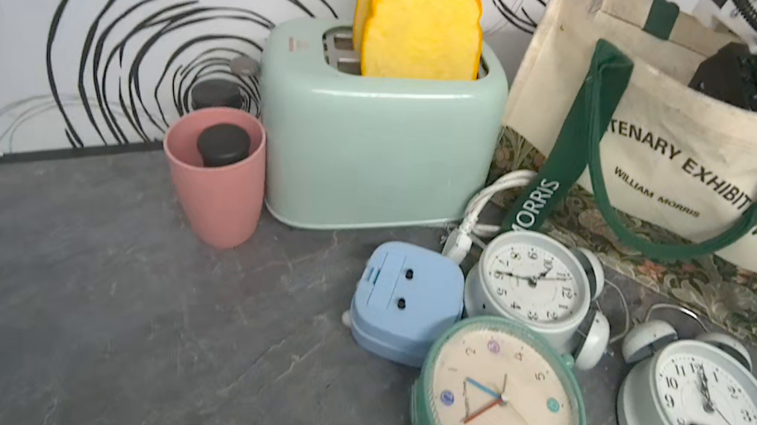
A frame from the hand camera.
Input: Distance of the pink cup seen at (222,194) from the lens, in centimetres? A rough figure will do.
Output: 41 centimetres.
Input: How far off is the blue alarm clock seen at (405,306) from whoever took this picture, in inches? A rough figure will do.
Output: 16 inches.
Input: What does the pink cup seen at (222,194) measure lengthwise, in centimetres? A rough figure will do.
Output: 12 centimetres.
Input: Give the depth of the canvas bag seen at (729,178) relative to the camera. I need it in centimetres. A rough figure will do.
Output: 39 centimetres.
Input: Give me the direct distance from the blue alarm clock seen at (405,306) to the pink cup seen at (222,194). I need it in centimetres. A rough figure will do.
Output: 17 centimetres.
